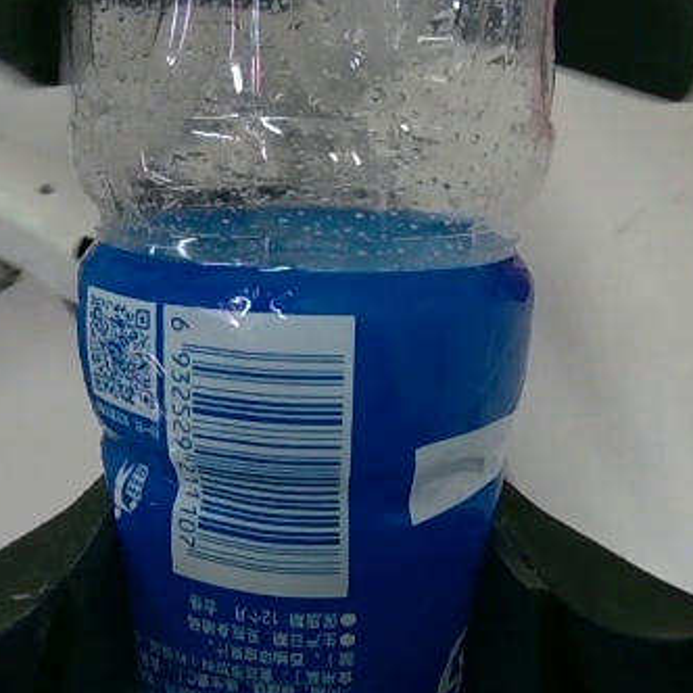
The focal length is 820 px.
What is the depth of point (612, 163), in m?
0.516
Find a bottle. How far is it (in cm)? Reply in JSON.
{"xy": [312, 21], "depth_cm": 8.7}
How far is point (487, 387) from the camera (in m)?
0.092
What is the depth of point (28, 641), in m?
0.073
